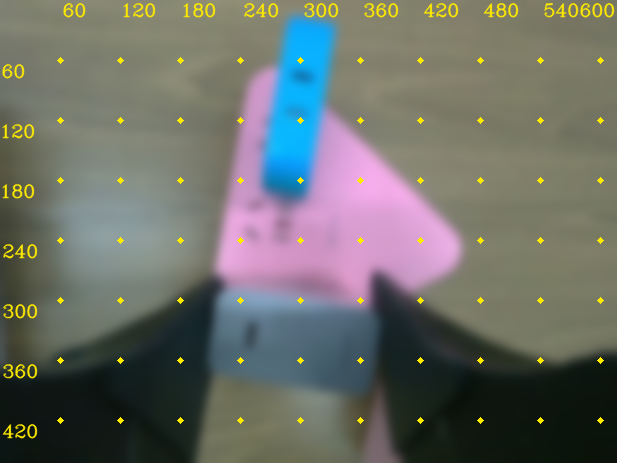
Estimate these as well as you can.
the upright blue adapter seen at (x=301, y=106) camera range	12.5 cm
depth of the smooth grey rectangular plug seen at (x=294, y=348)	12.5 cm
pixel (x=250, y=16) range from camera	21.3 cm
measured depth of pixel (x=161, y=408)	9.1 cm
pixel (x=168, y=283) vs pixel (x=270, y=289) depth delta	6.1 cm
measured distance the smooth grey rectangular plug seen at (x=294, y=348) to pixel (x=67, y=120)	16.8 cm
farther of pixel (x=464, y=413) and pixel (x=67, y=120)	Pixel (x=67, y=120)
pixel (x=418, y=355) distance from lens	8.4 cm
